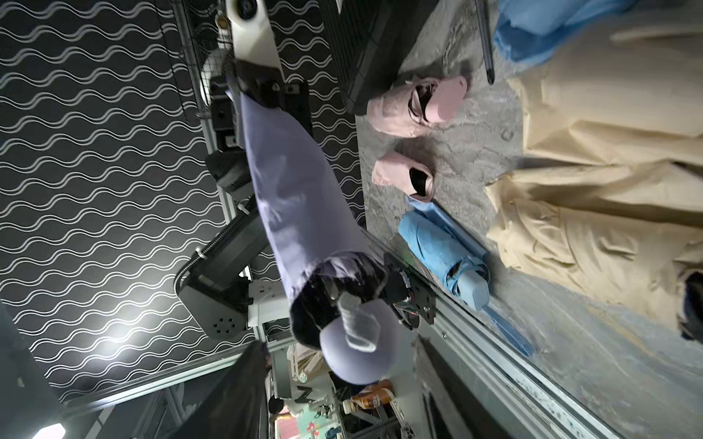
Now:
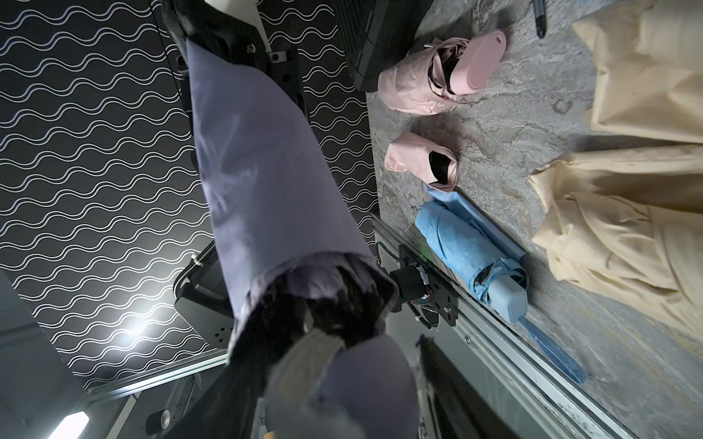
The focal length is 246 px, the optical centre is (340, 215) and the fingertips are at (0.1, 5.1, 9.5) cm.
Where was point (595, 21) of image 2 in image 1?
[519, 79]
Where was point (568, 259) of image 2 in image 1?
[511, 249]
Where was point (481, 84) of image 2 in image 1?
[449, 116]
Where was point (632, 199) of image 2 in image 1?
[550, 203]
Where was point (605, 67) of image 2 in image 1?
[527, 110]
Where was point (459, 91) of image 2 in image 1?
[433, 120]
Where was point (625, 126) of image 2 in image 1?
[544, 151]
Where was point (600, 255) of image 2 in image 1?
[529, 243]
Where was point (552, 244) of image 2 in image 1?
[499, 237]
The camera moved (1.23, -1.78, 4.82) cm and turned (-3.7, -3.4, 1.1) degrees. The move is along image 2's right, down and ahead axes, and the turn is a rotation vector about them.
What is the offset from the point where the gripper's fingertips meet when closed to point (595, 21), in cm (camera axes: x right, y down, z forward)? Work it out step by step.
Match in image 1: (519, 79)
Lens distortion: small
Without the rotation = (519, 79) rotated by (3.7, 3.4, -1.1) degrees = (547, 46)
Disparity in x = 547 - 595 = -48 px
Pixels from centre = 547 - 340 = 207 px
Depth = (focal length * move right - pixels from centre * move ahead) / disparity = (246 * 1.23 - 207 * 4.82) / (-48) = (302.58 - 997.74) / (-48) = -695.16 / (-48) = 14.5 cm
Right of the camera ~ 15.1 cm
Down from the camera ~ -10.7 cm
From the fingertips = (right, down, depth) - fingertips = (15.1, -10.7, 14.5) - (0.1, 5.1, 9.5) = (15.0, -15.8, 5.0) cm
Between the fingers? no
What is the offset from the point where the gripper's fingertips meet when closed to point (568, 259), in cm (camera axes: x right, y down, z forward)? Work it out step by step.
Match in image 1: (511, 249)
Lens distortion: small
Without the rotation = (511, 249) rotated by (3.7, 3.4, -1.1) degrees = (533, 231)
Disparity in x = 533 - 568 = -35 px
Pixels from centre = 533 - 340 = 193 px
Depth = (focal length * move right - pixels from centre * move ahead) / disparity = (246 * 1.23 - 193 * 4.82) / (-35) = (302.58 - 930.26) / (-35) = -627.68 / (-35) = 17.9 cm
Right of the camera ~ 16.6 cm
Down from the camera ~ 3.0 cm
From the fingertips = (right, down, depth) - fingertips = (16.6, 3.0, 17.9) - (0.1, 5.1, 9.5) = (16.5, -2.1, 8.4) cm
Between the fingers? no
